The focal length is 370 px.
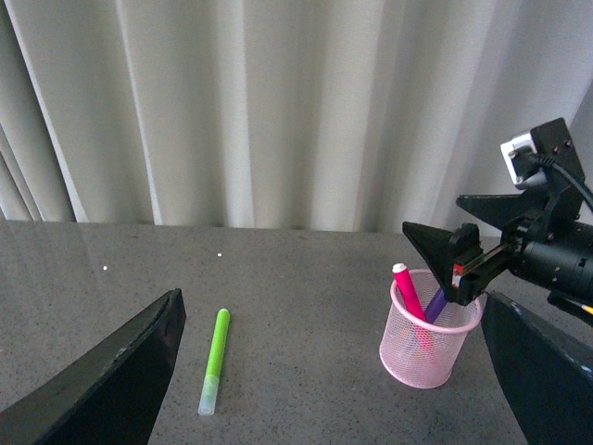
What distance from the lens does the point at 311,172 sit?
623mm

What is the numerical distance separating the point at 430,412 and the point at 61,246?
57.4 cm

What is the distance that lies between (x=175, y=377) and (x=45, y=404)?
36.3 cm

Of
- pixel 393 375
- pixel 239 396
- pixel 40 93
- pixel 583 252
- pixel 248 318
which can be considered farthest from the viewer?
pixel 40 93

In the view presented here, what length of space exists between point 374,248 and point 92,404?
581 mm

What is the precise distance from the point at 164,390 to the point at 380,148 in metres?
0.565

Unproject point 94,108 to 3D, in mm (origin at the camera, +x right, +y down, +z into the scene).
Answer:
(-305, -180, 555)

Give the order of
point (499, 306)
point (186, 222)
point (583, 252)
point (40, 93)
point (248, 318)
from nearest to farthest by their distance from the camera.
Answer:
point (499, 306) → point (583, 252) → point (248, 318) → point (40, 93) → point (186, 222)

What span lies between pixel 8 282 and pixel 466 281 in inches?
22.68

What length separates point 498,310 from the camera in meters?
0.094

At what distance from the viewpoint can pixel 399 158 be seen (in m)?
0.615

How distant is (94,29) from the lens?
50.0 cm

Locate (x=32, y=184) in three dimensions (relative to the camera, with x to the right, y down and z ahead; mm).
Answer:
(-431, -72, 599)

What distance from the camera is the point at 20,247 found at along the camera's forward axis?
22.72 inches

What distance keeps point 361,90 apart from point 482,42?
0.163 meters

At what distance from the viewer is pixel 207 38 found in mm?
510

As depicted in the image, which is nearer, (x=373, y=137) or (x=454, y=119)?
(x=454, y=119)

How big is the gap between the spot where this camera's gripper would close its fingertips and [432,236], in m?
0.228

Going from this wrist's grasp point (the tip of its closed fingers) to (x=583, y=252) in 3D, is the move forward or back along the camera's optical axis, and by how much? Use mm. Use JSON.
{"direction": "forward", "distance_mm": 142}

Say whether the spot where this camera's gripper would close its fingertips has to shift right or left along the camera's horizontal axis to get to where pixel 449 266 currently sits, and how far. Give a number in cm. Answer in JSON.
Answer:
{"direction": "right", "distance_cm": 11.5}

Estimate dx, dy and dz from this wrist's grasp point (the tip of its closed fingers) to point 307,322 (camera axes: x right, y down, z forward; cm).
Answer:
(0.5, 9.8, 36.6)

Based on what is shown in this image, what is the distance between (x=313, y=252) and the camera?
0.603 metres

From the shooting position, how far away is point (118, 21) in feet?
1.535

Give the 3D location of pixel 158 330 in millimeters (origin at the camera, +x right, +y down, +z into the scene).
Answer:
(-31, 23, 84)

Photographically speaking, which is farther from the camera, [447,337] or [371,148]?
[371,148]

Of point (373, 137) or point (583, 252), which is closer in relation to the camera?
point (583, 252)

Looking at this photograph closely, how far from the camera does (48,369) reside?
39.1 centimetres
